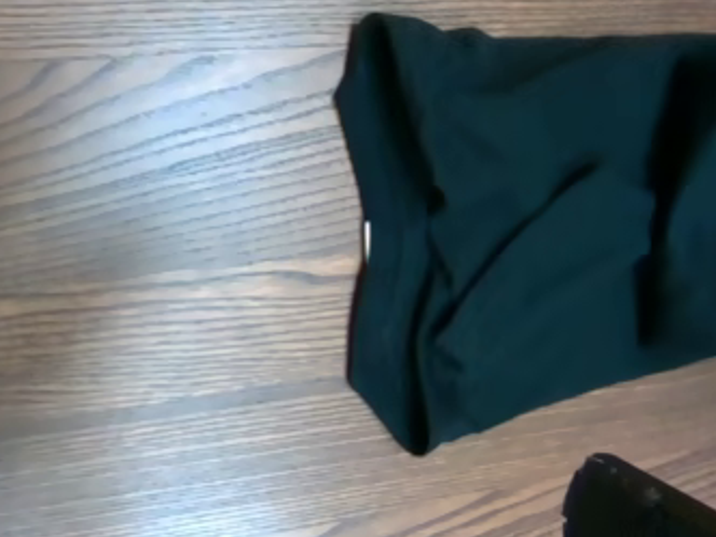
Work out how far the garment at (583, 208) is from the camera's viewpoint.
47 centimeters
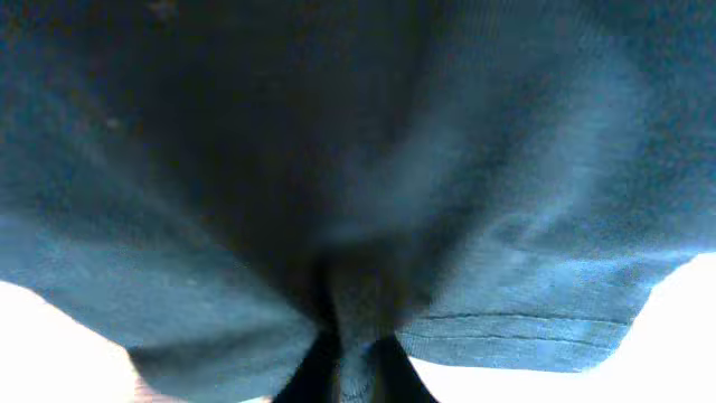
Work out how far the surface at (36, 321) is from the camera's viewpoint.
9 centimeters
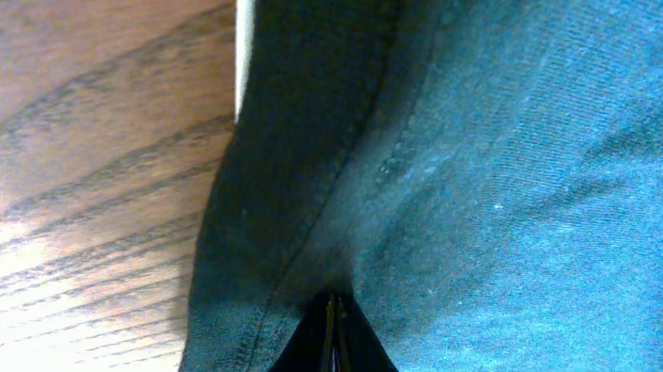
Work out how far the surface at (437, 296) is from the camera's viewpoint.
10 centimeters
